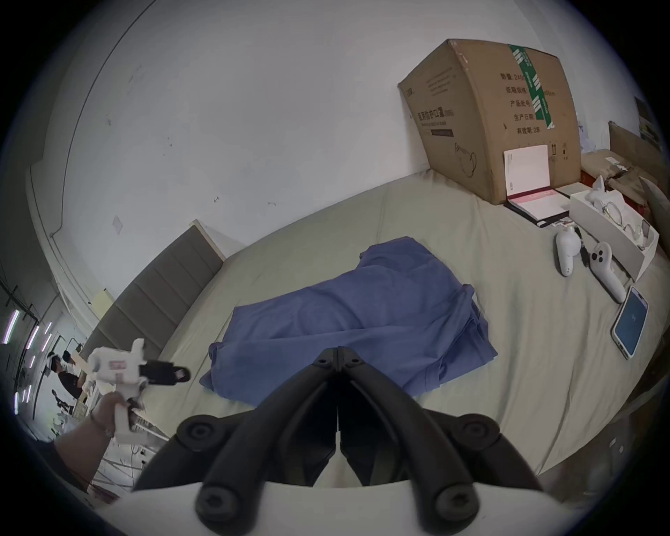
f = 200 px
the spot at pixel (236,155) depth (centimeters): 93.7
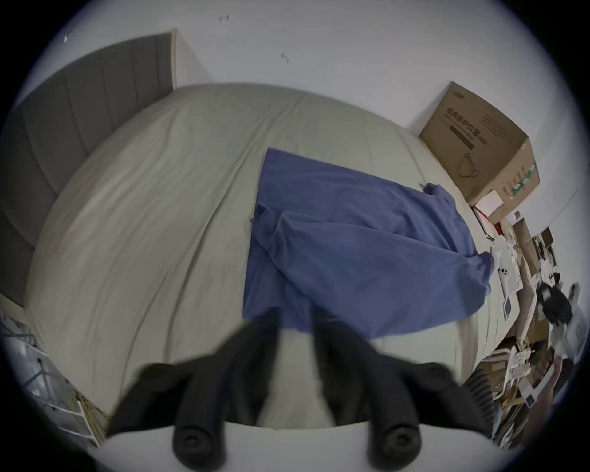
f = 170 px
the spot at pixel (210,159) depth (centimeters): 27.9
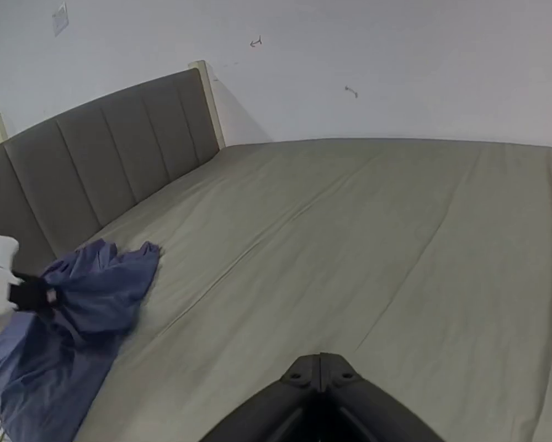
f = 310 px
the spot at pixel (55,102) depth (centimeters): 188.8
